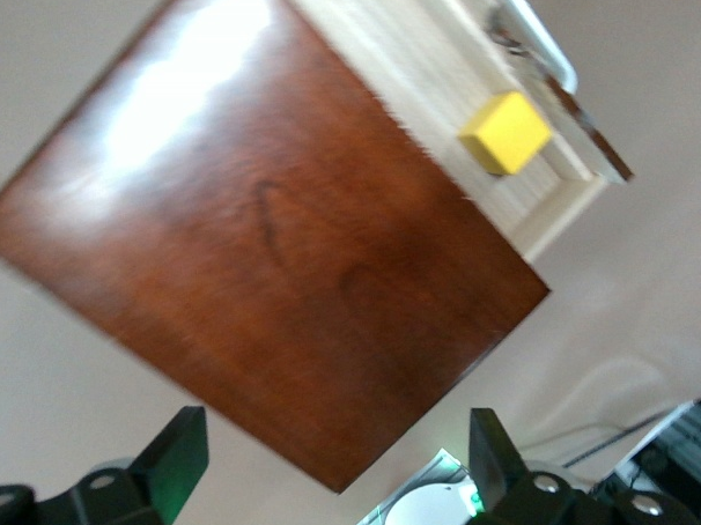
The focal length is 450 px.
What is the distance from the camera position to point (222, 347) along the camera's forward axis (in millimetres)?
335

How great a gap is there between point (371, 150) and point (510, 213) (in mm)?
198

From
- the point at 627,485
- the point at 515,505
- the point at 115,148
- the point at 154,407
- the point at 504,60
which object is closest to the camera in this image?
the point at 515,505

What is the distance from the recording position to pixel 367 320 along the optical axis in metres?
0.35

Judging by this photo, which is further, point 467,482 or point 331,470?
point 467,482

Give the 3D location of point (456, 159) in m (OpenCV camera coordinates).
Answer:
(0.099, -0.097, 0.419)

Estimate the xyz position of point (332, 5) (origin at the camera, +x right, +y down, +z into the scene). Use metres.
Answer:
(-0.015, -0.215, 0.375)

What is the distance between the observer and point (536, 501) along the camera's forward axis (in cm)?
9.8

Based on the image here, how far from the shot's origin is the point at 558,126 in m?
0.38

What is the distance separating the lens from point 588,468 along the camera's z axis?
702 millimetres

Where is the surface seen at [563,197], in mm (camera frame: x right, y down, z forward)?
(204, -62, 426)

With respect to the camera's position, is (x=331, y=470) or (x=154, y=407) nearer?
(x=331, y=470)

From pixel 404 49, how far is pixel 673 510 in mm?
381

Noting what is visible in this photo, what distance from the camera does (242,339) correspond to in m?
0.34

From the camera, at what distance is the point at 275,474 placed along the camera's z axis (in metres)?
0.61

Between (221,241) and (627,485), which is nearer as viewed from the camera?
(221,241)

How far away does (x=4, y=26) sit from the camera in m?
0.44

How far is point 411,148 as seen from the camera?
0.32 meters

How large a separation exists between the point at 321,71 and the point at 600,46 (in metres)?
0.42

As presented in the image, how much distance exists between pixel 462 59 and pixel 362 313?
0.24 metres

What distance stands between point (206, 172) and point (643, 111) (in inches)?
21.60

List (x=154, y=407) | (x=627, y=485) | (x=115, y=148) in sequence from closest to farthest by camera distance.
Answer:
(x=115, y=148), (x=154, y=407), (x=627, y=485)

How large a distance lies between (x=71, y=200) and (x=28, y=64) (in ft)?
0.86
